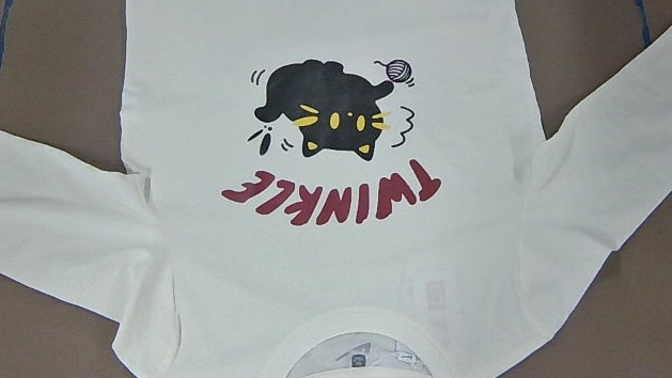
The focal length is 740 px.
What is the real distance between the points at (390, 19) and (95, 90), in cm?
36.5
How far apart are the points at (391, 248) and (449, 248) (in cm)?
6.3
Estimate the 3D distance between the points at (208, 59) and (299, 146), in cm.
15.7
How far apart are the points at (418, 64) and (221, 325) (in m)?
0.374
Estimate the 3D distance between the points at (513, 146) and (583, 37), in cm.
17.8
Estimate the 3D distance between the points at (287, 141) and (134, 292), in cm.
22.9
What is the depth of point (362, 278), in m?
0.792
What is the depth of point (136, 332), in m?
0.747
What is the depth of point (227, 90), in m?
0.874
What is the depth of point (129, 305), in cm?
75.6
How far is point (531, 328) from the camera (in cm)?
77.5
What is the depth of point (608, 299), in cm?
79.8
